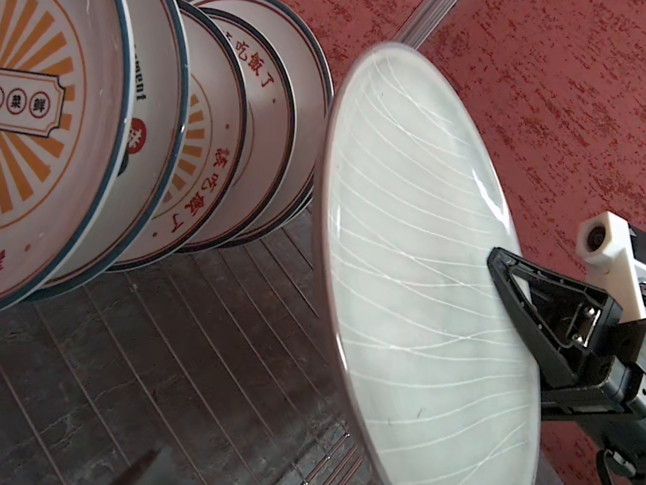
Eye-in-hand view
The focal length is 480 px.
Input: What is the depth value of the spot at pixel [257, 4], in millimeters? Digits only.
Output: 389
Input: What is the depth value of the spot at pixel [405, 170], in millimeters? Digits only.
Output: 222
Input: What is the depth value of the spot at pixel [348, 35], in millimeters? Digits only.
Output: 755
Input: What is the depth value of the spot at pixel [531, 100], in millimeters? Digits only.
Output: 694
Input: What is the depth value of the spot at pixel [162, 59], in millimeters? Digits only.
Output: 249
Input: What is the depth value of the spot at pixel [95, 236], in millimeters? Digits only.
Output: 250
